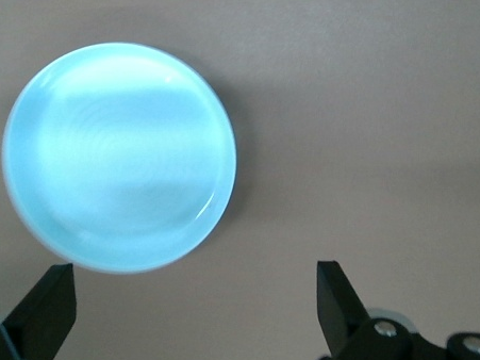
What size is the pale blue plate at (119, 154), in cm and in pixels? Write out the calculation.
Actual size ≈ 19.0 cm
Edge pixels: (2, 157), (235, 157)
Apparent size = 235 - 2 = 233 px
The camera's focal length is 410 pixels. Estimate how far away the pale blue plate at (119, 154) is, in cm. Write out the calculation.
Depth = focal length · actual size / apparent size = 410 · 19.0 / 233 = 33.4 cm
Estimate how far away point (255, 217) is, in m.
0.349
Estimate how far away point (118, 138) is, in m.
0.342
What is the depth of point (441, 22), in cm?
32.6
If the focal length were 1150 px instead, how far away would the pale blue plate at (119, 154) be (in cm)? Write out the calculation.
Depth = focal length · actual size / apparent size = 1150 · 19.0 / 233 = 93.8 cm
